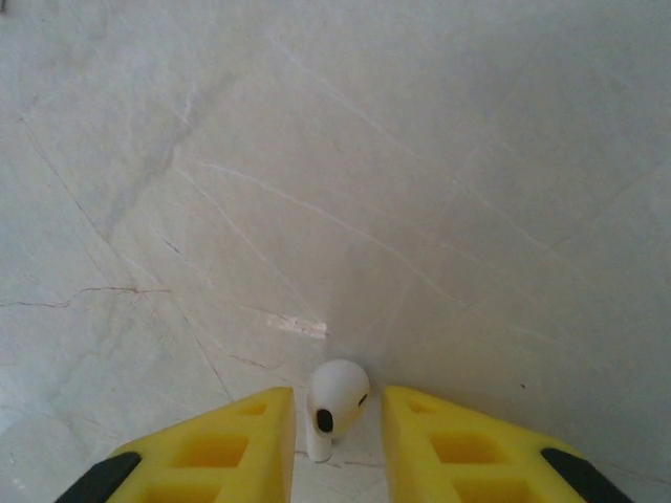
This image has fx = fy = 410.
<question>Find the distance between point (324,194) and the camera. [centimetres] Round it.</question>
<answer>I'd say 8 centimetres.</answer>
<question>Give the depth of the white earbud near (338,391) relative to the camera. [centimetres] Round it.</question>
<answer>It's 9 centimetres away.</answer>
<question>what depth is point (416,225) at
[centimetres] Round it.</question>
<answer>That's 8 centimetres.</answer>
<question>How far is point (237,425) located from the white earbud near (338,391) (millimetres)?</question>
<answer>roughly 25 millimetres</answer>
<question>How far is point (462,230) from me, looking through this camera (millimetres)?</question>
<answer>The depth is 74 millimetres.</answer>
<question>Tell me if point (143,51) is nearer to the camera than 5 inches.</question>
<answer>Yes</answer>
